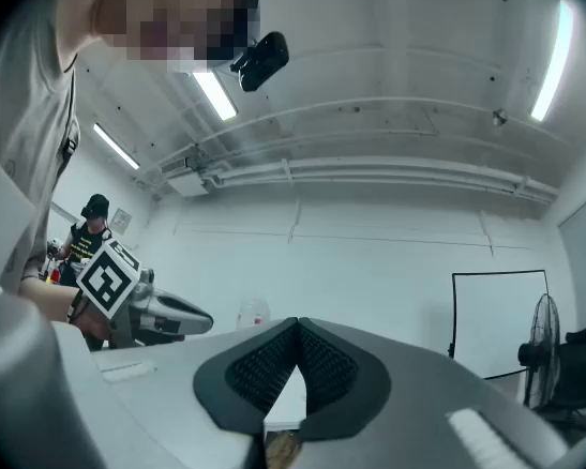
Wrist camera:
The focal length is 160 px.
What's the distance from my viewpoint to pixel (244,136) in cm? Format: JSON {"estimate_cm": 242}
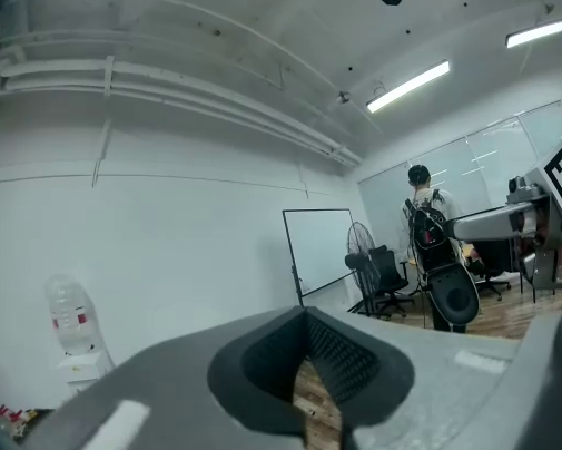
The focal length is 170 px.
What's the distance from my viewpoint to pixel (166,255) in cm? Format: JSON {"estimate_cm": 120}
